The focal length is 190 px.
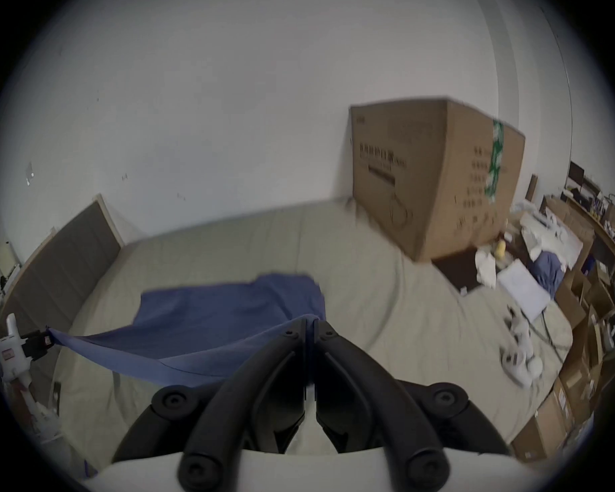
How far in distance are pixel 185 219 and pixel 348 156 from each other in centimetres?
93.5

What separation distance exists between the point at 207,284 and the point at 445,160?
73.0 cm

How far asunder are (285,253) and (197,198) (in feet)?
1.99

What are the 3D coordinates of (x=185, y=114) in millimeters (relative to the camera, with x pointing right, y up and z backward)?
(-557, 596, -609)

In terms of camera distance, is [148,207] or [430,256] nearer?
[430,256]

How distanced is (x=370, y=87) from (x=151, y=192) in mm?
1244

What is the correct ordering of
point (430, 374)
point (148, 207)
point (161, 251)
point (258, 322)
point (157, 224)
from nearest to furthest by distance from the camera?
point (430, 374), point (258, 322), point (161, 251), point (148, 207), point (157, 224)

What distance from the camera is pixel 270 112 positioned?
70.2cm

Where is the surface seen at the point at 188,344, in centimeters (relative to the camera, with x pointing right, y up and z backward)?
(-28.8, -24.0, -36.3)

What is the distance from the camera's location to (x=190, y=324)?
1.359 feet

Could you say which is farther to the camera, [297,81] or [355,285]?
[297,81]

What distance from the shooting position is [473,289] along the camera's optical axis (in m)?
0.41

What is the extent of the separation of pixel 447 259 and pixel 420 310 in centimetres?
25.0

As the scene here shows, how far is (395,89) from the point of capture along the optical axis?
68.5 cm

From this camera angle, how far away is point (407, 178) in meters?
0.49

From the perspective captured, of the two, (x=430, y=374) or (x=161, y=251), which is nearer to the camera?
(x=430, y=374)

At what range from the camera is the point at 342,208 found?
867 millimetres

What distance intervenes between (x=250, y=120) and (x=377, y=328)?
2.988 feet

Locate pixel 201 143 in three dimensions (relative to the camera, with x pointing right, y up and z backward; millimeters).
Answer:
(-495, 475, -712)

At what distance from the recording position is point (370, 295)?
0.46m

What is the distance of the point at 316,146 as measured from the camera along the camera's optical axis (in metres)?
0.84

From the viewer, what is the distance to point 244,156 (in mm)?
798

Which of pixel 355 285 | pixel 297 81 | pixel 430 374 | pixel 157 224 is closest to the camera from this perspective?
pixel 430 374
